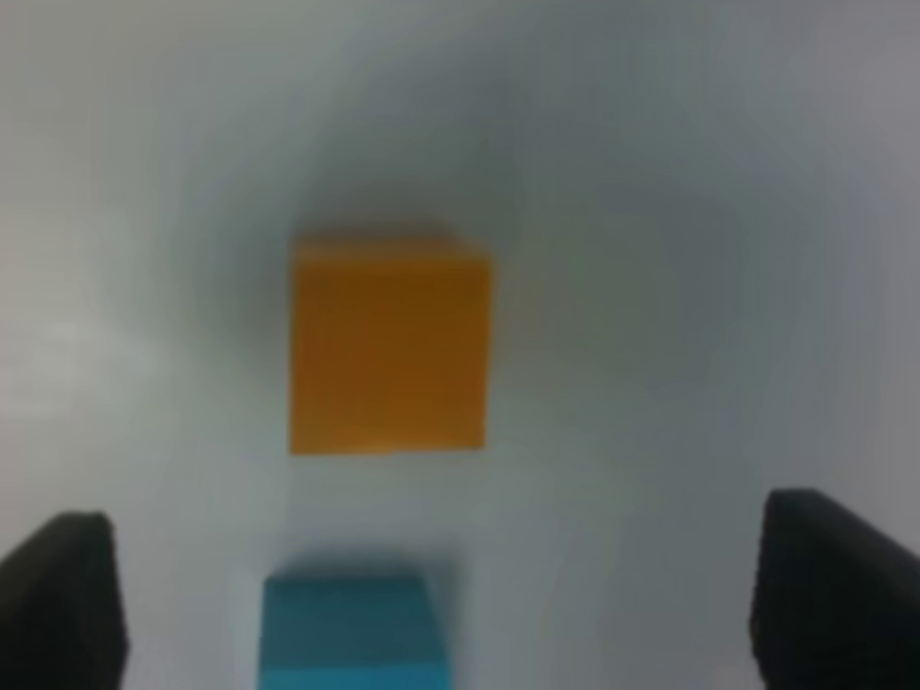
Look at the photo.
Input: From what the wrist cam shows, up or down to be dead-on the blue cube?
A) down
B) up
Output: A
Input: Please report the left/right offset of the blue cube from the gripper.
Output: left 0.5 inches
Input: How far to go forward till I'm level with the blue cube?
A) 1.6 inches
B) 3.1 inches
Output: B
